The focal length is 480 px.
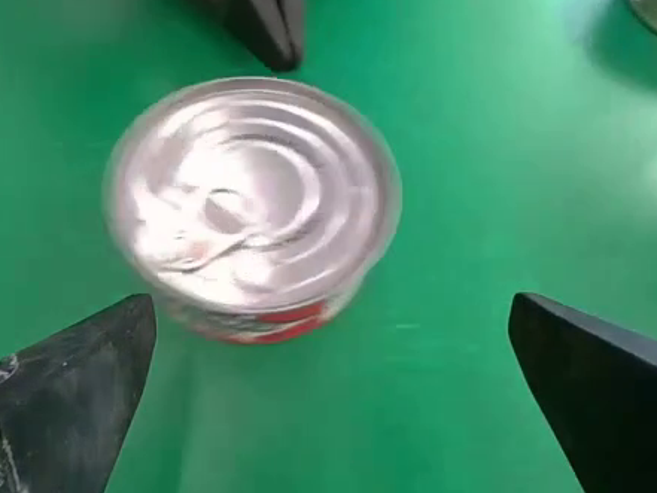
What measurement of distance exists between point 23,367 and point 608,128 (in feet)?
0.82

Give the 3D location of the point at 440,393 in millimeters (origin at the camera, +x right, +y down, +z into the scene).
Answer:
(36, 48, 160)

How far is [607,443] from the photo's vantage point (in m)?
0.08

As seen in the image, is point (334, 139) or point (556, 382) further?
point (334, 139)

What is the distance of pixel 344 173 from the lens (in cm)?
14.9

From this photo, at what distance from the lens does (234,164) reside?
0.15 m

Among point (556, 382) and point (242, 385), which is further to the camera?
point (242, 385)

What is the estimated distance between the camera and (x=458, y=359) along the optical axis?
0.17 meters

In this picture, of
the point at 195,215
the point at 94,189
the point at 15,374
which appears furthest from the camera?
the point at 94,189

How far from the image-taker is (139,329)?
9.5 cm

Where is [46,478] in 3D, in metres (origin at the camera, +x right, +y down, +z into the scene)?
(-0.040, 0.033, 0.066)

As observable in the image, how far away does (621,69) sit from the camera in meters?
0.26

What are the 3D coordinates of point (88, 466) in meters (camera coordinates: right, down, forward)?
(-0.039, 0.036, 0.077)

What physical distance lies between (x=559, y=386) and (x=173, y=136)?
0.12 metres

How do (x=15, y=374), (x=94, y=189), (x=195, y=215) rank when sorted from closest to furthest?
(x=15, y=374) → (x=195, y=215) → (x=94, y=189)

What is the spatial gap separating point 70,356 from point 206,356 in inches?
3.31

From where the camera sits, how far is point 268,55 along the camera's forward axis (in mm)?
189

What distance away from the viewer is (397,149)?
0.21 metres

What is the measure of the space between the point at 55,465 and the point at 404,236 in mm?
142

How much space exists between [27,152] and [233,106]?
0.303 ft

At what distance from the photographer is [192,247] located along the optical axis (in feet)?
0.43

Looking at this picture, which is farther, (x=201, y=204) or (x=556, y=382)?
(x=201, y=204)

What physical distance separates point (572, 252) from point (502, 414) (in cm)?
7.4
